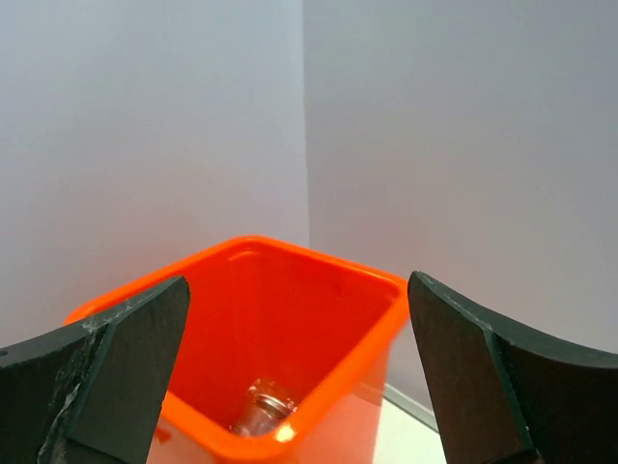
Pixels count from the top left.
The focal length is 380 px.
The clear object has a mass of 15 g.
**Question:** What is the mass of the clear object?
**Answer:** 15 g

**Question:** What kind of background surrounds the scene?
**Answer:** Plain, light grey walls or panels meet at a corner behind the scene.

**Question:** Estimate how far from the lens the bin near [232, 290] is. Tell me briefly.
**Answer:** It's 56.8cm away.

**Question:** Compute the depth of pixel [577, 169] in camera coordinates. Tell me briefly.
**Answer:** Maybe 47.5cm.

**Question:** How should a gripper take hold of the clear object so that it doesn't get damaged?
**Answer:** Gently, without squeezing hard

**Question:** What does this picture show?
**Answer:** Two dark gripper fingers are positioned over an orange-red bin with a clear, shiny object inside, in front of plain grey panels.

